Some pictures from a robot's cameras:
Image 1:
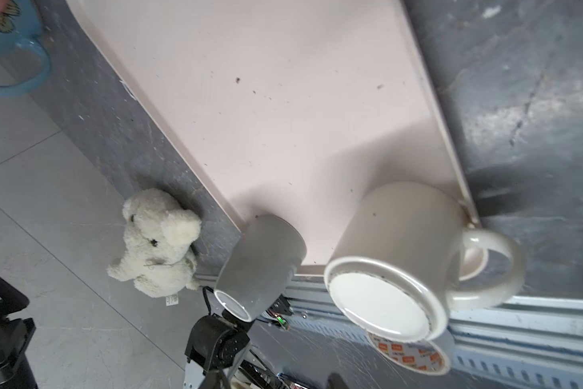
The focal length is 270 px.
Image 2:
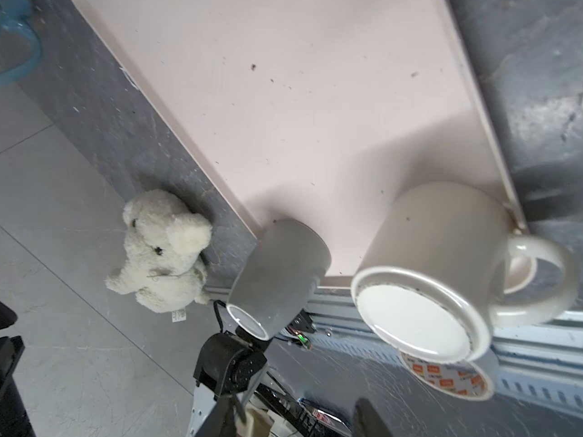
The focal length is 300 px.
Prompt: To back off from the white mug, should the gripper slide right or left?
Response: Left.

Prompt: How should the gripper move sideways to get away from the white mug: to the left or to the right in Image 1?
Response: Left.

